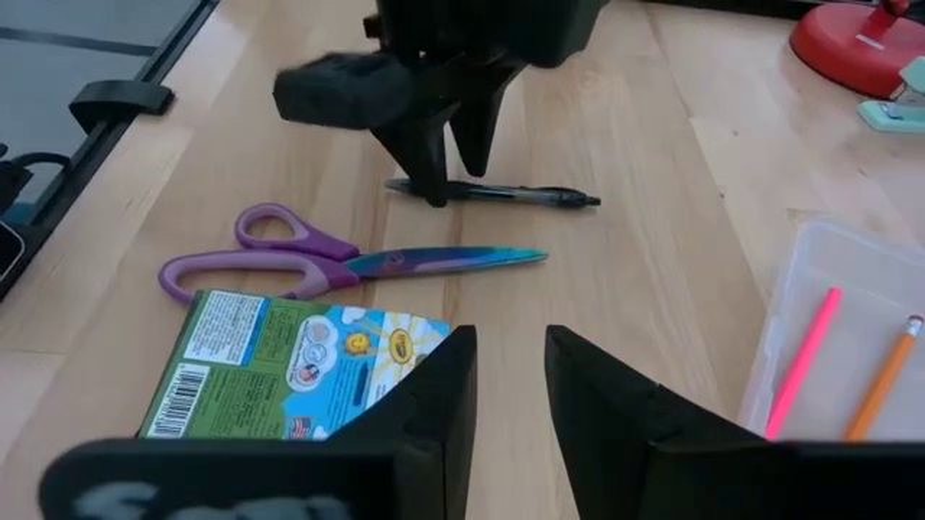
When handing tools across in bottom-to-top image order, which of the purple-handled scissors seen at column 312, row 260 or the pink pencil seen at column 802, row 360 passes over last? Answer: the purple-handled scissors
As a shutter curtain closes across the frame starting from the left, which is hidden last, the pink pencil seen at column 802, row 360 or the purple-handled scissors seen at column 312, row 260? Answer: the pink pencil
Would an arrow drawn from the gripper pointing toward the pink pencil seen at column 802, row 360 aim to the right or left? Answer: right
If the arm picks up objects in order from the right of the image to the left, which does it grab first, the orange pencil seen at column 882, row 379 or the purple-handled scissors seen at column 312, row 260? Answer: the orange pencil
